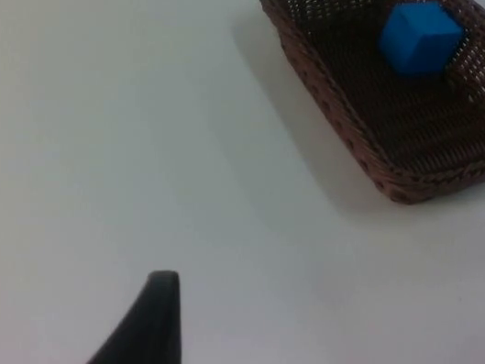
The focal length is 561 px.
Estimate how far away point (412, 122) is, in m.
0.532
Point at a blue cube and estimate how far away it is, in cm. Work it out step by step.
Pixel: (421, 36)
Edge pixels: (399, 73), (439, 3)
Size in the image = sqrt((439 - 399)^2 + (73 - 3)^2) = 81 px
Real size: about 7.8 cm
Depth = focal length * real size / size in the image = 561 * 7.8 / 81 = 54.0 cm
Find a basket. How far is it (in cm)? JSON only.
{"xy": [311, 61], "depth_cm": 50.4}
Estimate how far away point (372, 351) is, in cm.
40.0
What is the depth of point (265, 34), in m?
0.634
